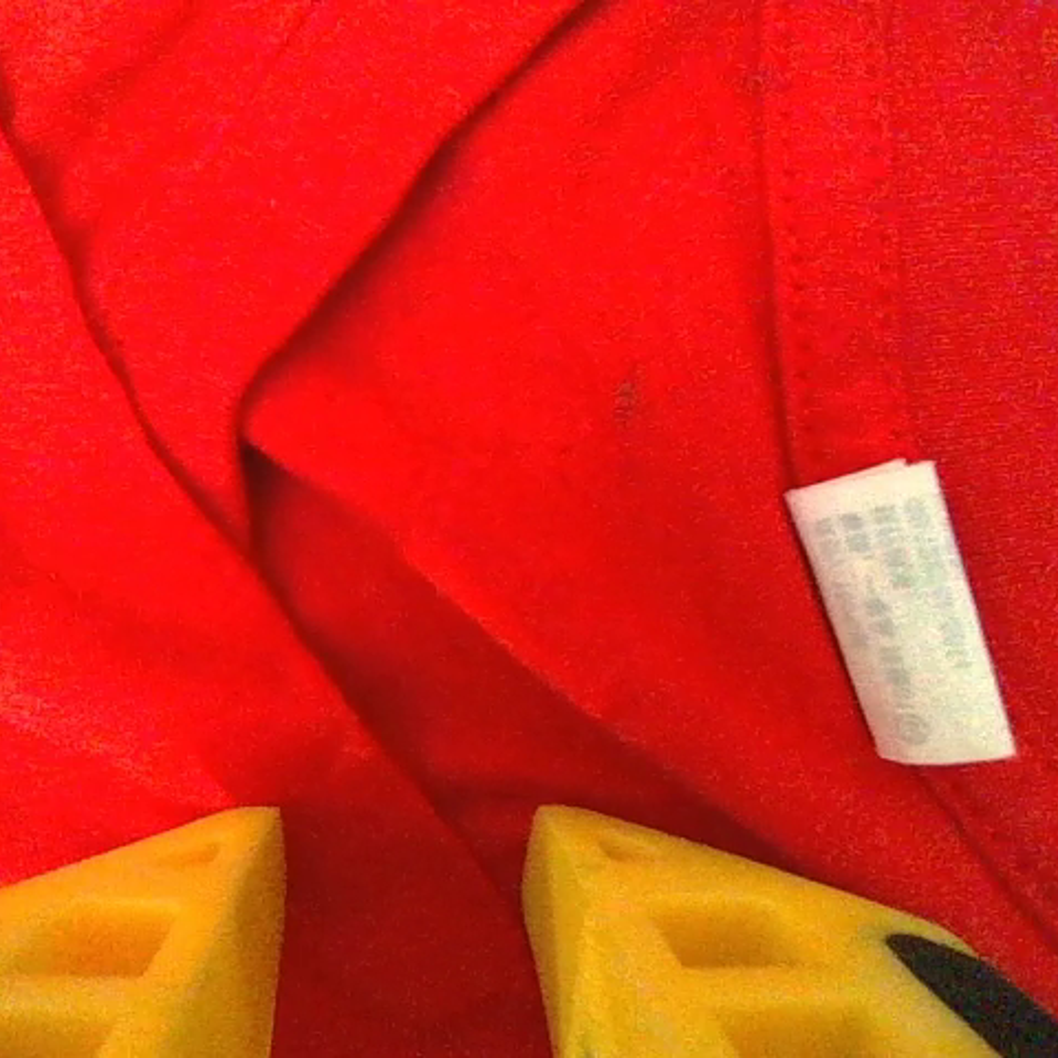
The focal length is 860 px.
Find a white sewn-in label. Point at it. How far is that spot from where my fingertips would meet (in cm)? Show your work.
Where the fingertips would meet: at (411, 845), depth ≈ 9.3 cm
White sewn-in label: at (900, 611), depth ≈ 7.9 cm
Forward = object depth - fingertip depth = 7.9 - 9.3 = -1.4 cm
Right of the fingertips ≈ 4.5 cm
Down from the fingertips ≈ -2.7 cm
Straight-line distance = √(forward² + right² + down²) = √((-1.4)² + 4.5² + (-2.7)²) = 5.4 cm
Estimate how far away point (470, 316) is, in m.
0.086
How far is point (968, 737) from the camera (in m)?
0.078
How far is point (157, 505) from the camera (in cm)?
8.8
